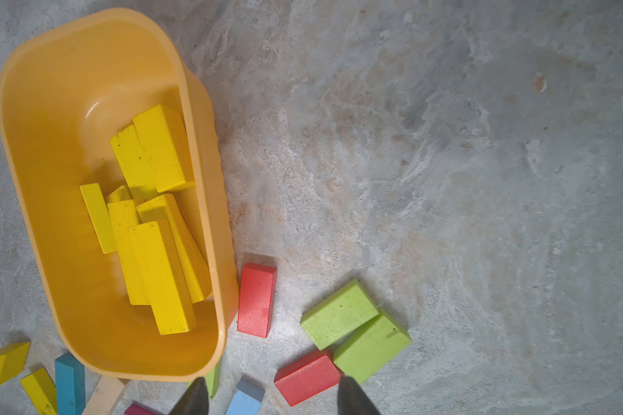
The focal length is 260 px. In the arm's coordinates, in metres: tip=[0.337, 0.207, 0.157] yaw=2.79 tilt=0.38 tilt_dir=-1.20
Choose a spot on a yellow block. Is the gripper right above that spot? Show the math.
Yellow block: pixel (152, 241)
Going straight down, the gripper lands at: (316, 270)
Offset right in the picture ≈ -0.126 m
Offset up in the picture ≈ 0.026 m
Picture right, in the arm's axes = (cos(yaw), sin(yaw)) = (cos(2.79), sin(2.79)) = (-0.939, 0.344)
Picture up, in the arm's axes = (-sin(yaw), cos(yaw)) = (-0.344, -0.939)
Move = offset right · picture right + offset up · picture up = -0.126 · (-0.939, 0.344) + 0.026 · (-0.344, -0.939) = (0.109, -0.068) m
Target = tip + move = (0.337, 0.207) + (0.109, -0.068) = (0.446, 0.139) m
Length of the move = √(0.109² + (-0.068)²) = 0.128 m
Lined up (within 0.02 m)? 0.128 ≥ 0.02, so no
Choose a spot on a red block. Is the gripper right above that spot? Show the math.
Red block: pixel (312, 373)
Going straight down, the gripper lands at: (316, 270)
Offset right in the picture ≈ 0.001 m
Offset up in the picture ≈ -0.087 m
Picture right, in the arm's axes = (cos(yaw), sin(yaw)) = (cos(2.79), sin(2.79)) = (-0.939, 0.344)
Picture up, in the arm's axes = (-sin(yaw), cos(yaw)) = (-0.344, -0.939)
Move = offset right · picture right + offset up · picture up = 0.001 · (-0.939, 0.344) + (-0.087) · (-0.344, -0.939) = (0.029, 0.082) m
Target = tip + move = (0.337, 0.207) + (0.029, 0.082) = (0.366, 0.289) m
Length of the move = √(0.029² + 0.082²) = 0.087 m
Lined up (within 0.02 m)? 0.087 ≥ 0.02, so no
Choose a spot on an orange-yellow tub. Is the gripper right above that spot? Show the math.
Orange-yellow tub: pixel (97, 70)
Going straight down, the gripper lands at: (316, 270)
Offset right in the picture ≈ -0.179 m
Offset up in the picture ≈ 0.153 m
Picture right, in the arm's axes = (cos(yaw), sin(yaw)) = (cos(2.79), sin(2.79)) = (-0.939, 0.344)
Picture up, in the arm's axes = (-sin(yaw), cos(yaw)) = (-0.344, -0.939)
Move = offset right · picture right + offset up · picture up = -0.179 · (-0.939, 0.344) + 0.153 · (-0.344, -0.939) = (0.115, -0.205) m
Target = tip + move = (0.337, 0.207) + (0.115, -0.205) = (0.452, 0.002) m
Length of the move = √(0.115² + (-0.205)²) = 0.235 m
Lined up (within 0.02 m)? 0.235 ≥ 0.02, so no
